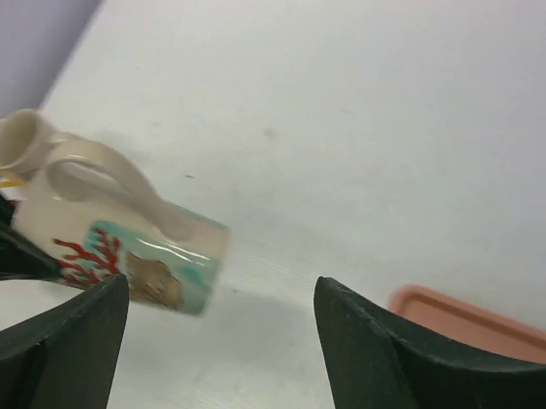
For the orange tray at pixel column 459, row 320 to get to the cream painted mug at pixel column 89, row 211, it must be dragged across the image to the left.
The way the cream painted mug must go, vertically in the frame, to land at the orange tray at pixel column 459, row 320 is down.
